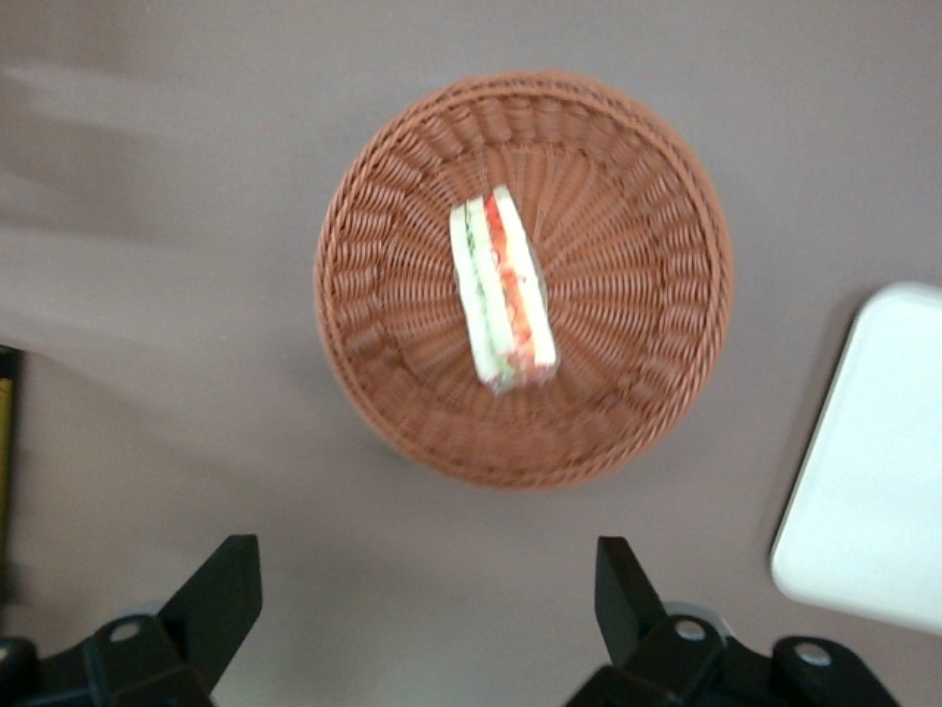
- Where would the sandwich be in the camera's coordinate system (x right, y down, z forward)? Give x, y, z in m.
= (0.018, -0.046, 0.360)
